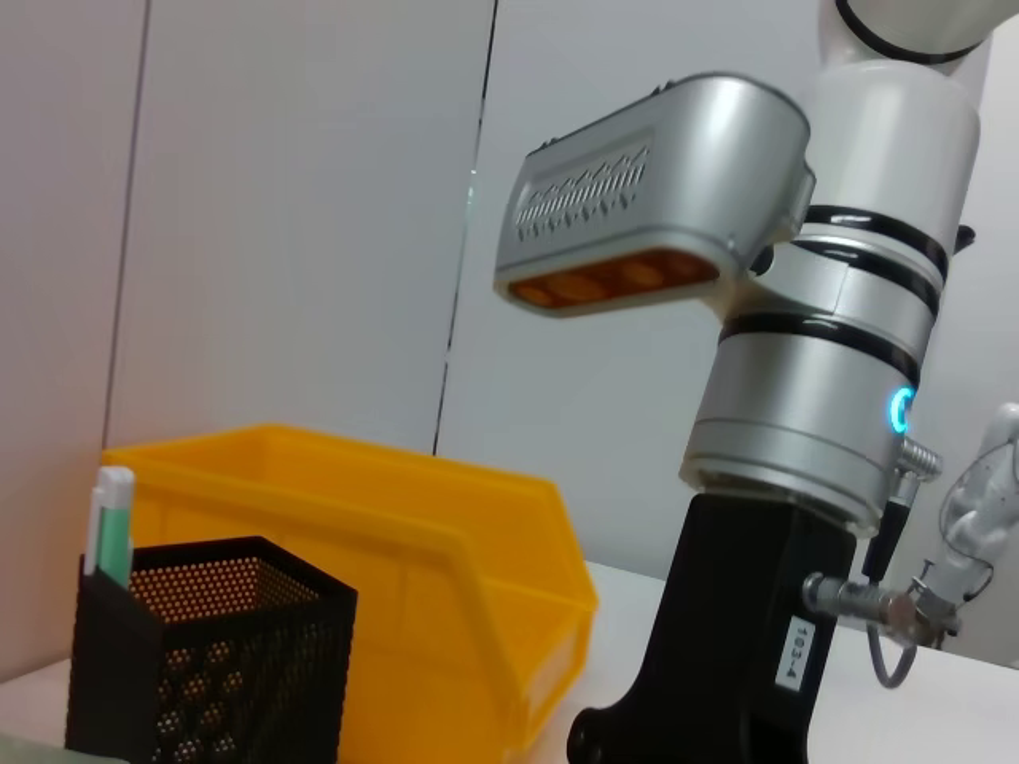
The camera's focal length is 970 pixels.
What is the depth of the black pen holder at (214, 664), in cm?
33.9
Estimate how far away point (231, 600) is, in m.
0.386
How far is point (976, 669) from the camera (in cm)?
68.9
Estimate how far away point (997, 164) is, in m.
2.242
